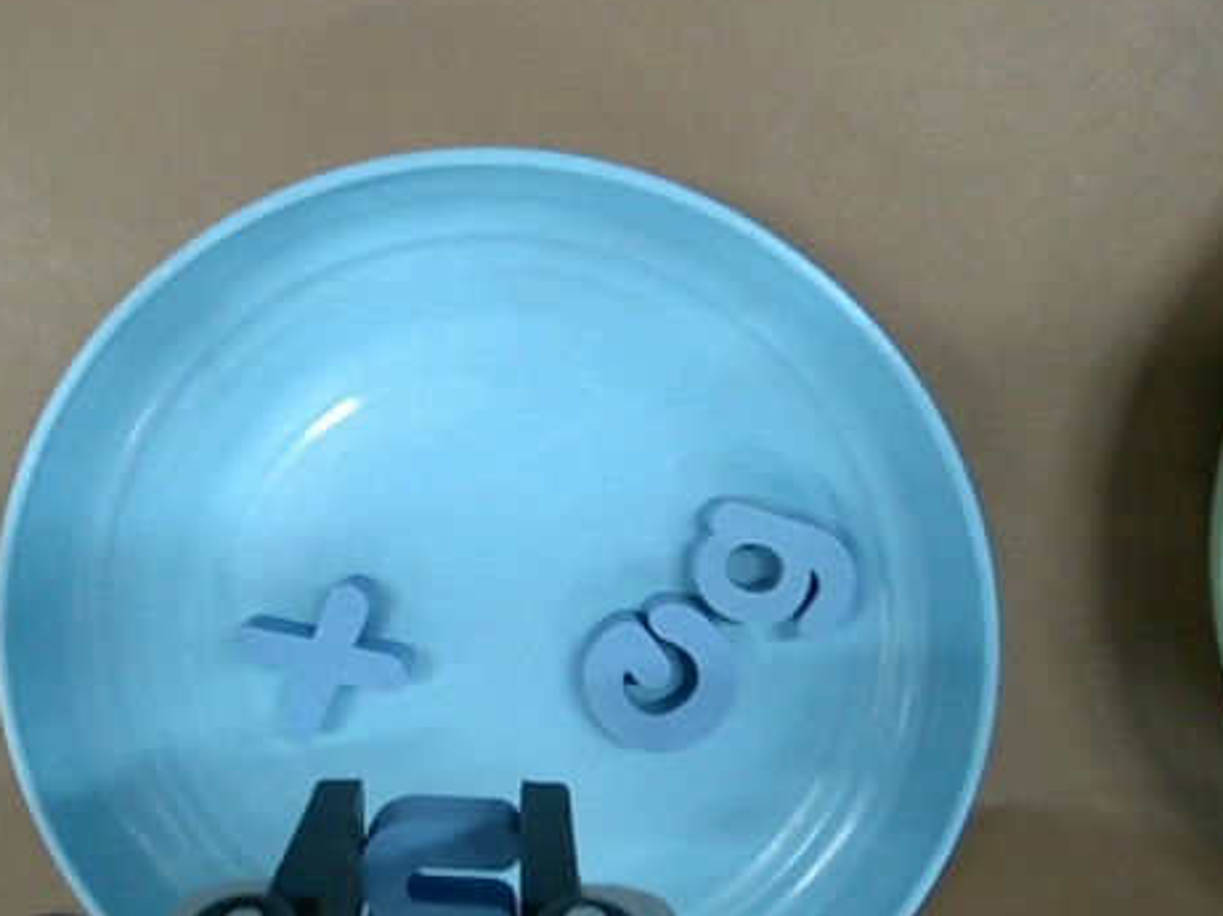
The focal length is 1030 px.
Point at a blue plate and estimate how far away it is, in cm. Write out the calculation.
Position in the image: (447, 314)
Endpoints: (19, 784), (950, 439)
Apparent size = √((950 - 19)² + (784 - 439)²) = 993 px
Physical size ≈ 19.5 cm
Depth = focal length × physical size / apparent size = 1030 × 19.5 / 993 = 20.2 cm
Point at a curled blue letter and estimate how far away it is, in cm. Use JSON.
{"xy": [653, 667], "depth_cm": 21.6}
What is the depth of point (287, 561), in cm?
22.3
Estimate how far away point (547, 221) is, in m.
0.198
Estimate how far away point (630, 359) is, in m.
0.210
